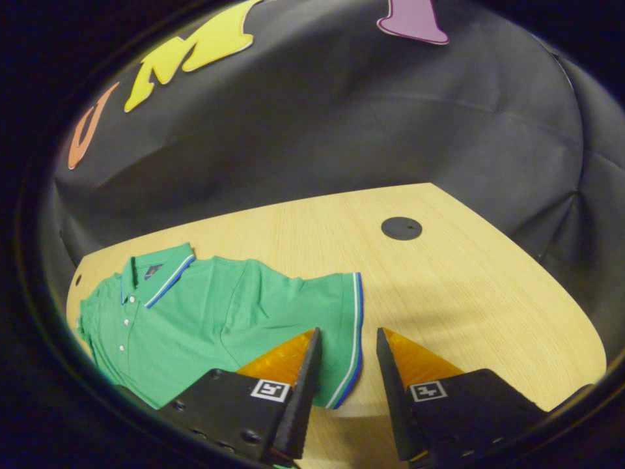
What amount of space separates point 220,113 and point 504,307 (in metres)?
0.488

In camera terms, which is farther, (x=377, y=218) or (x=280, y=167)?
(x=280, y=167)

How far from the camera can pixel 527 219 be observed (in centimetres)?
27.9

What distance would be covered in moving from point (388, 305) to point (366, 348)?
0.050 meters

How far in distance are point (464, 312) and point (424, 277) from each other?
0.192ft

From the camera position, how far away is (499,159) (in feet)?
0.836

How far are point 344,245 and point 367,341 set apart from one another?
131 mm

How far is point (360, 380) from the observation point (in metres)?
0.113

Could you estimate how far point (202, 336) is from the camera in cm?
15.1

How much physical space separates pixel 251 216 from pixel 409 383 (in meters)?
0.341

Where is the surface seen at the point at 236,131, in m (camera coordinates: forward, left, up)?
(0.300, 0.141, 0.198)

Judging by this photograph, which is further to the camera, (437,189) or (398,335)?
(437,189)

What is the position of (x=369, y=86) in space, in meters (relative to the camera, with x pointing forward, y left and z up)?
(0.242, -0.074, 0.271)

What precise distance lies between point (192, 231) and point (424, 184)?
468mm

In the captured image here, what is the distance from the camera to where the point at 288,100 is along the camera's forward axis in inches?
10.52

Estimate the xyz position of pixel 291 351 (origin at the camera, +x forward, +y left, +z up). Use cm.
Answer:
(10.8, 1.6, -8.0)

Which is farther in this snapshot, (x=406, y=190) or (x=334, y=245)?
(x=406, y=190)

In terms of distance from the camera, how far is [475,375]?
0.047 meters

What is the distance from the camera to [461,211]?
10.51 inches

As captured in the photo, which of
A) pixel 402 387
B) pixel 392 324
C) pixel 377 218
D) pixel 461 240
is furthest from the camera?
pixel 377 218

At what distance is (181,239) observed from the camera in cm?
33.2

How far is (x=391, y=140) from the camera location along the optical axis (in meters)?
0.311

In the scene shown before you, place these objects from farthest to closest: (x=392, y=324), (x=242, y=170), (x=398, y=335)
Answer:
(x=242, y=170)
(x=392, y=324)
(x=398, y=335)
